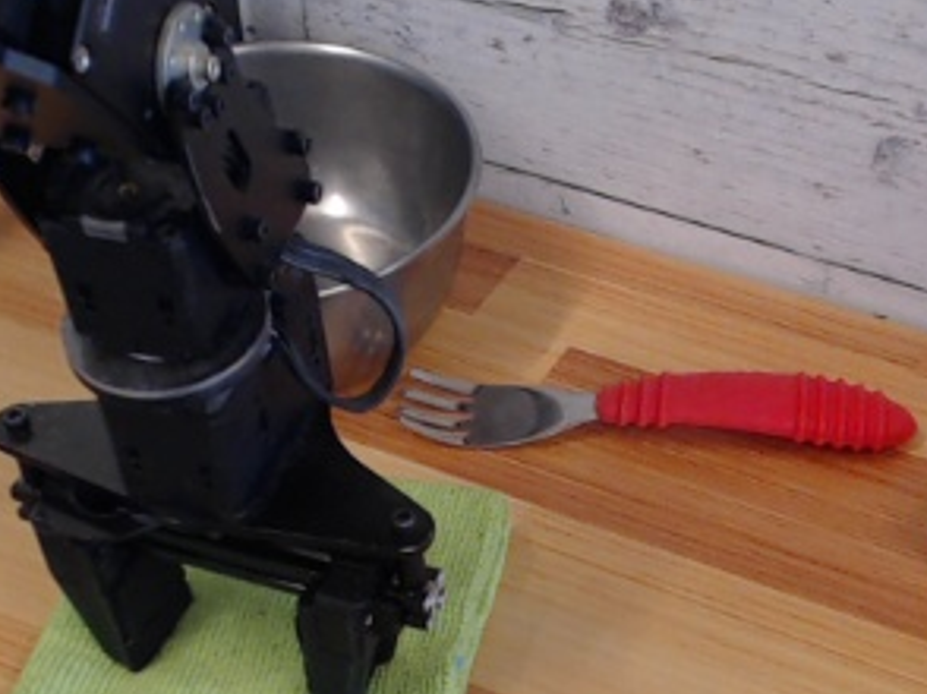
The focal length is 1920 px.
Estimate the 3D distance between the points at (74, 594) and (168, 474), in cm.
5.8
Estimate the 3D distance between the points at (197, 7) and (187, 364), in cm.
6.8
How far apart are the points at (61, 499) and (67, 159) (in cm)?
9.5
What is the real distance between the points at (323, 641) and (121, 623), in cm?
5.8
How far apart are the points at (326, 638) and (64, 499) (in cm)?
6.7
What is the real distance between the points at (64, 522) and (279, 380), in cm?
6.3
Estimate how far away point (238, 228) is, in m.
0.344
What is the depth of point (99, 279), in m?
0.351
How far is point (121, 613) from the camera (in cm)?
43.8
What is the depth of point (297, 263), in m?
0.390
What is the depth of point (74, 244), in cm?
34.6
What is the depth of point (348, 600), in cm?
40.1
